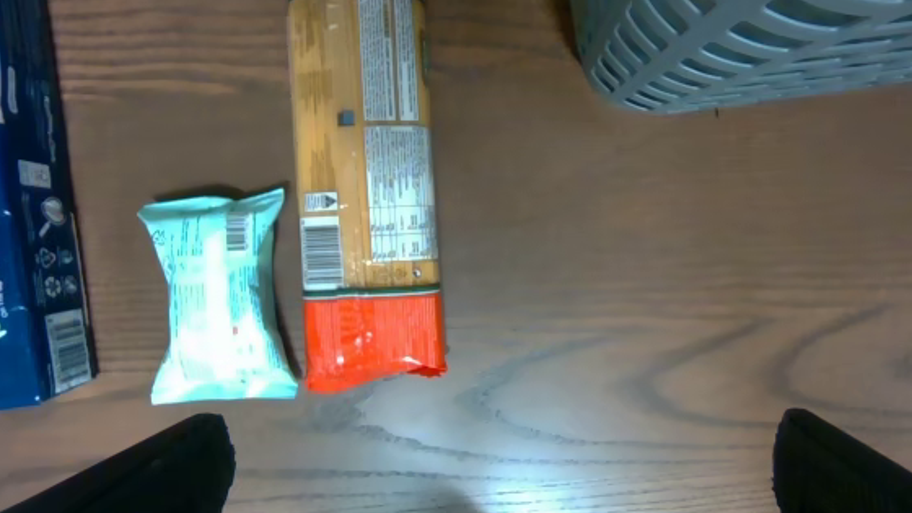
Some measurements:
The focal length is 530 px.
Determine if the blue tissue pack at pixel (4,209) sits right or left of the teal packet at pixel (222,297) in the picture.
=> left
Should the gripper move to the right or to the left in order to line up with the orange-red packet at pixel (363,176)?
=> left
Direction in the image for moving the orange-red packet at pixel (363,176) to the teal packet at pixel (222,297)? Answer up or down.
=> down
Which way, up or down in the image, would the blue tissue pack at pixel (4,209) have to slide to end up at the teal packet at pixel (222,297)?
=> down
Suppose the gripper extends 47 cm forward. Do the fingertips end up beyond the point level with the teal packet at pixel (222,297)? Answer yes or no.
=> yes
